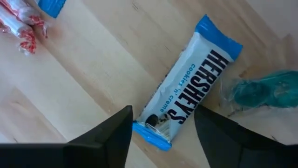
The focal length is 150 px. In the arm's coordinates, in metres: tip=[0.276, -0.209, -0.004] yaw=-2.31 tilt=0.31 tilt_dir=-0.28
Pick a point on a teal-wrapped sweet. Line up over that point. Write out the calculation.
Teal-wrapped sweet: at (265, 93)
Where the gripper would land: (164, 111)
Gap right in the image ≈ 0.064 m
Gap up in the image ≈ 0.014 m
Image right, in the arm's axes = (cos(yaw), sin(yaw)) = (cos(-2.31), sin(-2.31)) = (-0.674, -0.739)
Image up, in the arm's axes = (-sin(yaw), cos(yaw)) = (0.739, -0.674)
Move = gap right × image right + gap up × image up = 0.064 × (-0.674, -0.739) + 0.014 × (0.739, -0.674) = (-0.033, -0.057) m
Goal = tip + move = (0.276, -0.209) + (-0.033, -0.057) = (0.243, -0.266) m
Distance to move = √((-0.033)² + (-0.057)²) = 0.066 m
Lined up before moving (within 0.02 m)? 0.066 ≥ 0.02, so no
